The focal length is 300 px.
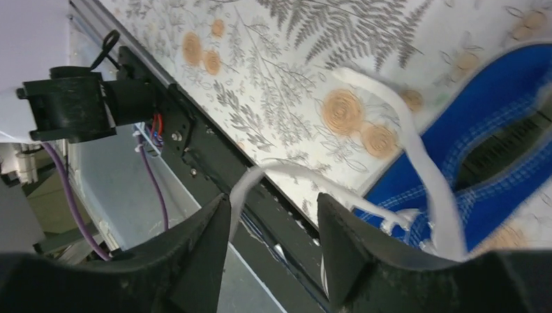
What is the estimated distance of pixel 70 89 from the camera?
0.337 metres

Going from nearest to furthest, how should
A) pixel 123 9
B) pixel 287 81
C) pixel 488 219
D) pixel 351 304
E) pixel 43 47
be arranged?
1. pixel 351 304
2. pixel 488 219
3. pixel 287 81
4. pixel 123 9
5. pixel 43 47

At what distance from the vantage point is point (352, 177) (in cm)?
27.2

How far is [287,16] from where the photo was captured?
0.275 m

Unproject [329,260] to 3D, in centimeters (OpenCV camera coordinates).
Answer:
(2.2, 4.4, 12.7)

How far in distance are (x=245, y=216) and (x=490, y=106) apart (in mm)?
294

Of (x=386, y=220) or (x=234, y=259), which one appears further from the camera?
(x=234, y=259)

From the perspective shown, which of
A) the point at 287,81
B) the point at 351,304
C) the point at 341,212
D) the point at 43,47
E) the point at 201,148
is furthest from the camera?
the point at 43,47

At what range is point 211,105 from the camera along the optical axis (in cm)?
37.5

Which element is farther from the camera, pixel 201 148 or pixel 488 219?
pixel 201 148

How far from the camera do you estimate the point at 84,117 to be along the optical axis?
0.347 m

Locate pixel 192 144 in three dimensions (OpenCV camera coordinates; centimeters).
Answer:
(-11.5, -1.7, 41.9)

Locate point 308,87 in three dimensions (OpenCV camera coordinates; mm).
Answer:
(30, -63, 279)

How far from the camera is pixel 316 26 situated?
259 mm

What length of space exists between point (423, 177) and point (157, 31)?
0.386 metres

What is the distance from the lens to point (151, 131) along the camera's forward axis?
473 mm

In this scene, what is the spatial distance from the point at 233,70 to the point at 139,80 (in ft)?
0.568

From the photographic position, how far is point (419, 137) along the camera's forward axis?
0.651 feet

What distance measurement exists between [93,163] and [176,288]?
75.6cm

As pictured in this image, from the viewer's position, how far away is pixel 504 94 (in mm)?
144

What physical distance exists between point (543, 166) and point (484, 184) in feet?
0.084

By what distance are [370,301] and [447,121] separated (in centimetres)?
14.1

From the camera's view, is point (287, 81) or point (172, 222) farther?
point (172, 222)
